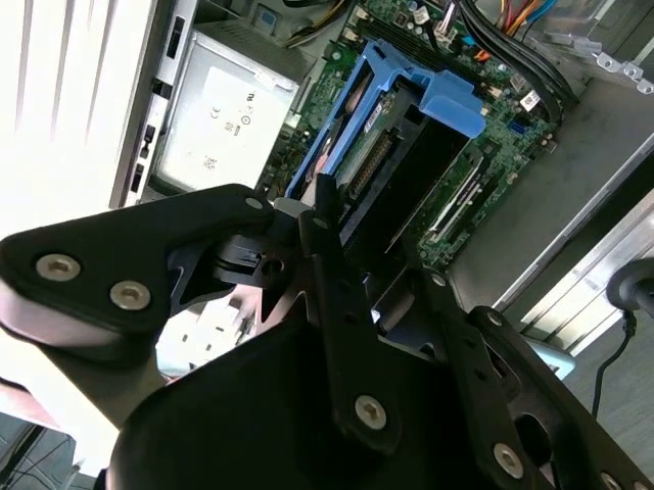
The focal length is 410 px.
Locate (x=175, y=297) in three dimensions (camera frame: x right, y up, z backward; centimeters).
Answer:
(-3.5, -1.3, -9.4)

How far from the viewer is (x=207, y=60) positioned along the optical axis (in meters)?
0.278

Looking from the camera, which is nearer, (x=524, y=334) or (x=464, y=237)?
(x=464, y=237)

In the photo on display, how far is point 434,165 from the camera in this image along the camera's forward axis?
0.124 m

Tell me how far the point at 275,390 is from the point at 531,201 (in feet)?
1.335

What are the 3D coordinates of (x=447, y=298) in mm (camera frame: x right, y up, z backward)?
(35, -16, -116)

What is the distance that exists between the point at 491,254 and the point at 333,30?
28.0 centimetres

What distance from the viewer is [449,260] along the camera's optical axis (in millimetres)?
510

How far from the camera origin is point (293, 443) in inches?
2.48

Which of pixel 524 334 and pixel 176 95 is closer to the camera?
pixel 176 95

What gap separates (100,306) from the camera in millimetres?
65

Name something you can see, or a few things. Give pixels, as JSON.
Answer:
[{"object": "disk", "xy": [404, 102]}]

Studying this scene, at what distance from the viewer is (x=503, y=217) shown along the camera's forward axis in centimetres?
44.2

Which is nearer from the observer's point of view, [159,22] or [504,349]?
[504,349]

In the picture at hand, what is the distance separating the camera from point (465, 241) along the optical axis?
1.626ft

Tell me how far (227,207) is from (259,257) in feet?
0.060

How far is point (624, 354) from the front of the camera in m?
1.751

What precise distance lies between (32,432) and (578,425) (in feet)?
4.915
